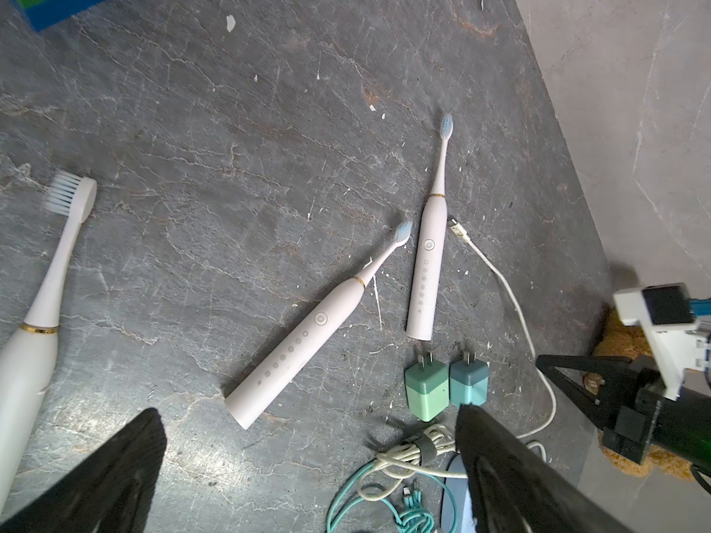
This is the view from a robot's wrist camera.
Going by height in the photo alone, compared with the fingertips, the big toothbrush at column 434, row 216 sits higher.
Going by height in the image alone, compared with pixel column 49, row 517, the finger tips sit higher.
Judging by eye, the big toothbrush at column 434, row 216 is 30 cm from the camera.
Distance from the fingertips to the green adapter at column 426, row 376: 25 cm.
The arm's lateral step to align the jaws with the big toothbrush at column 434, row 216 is 12 cm to the right.
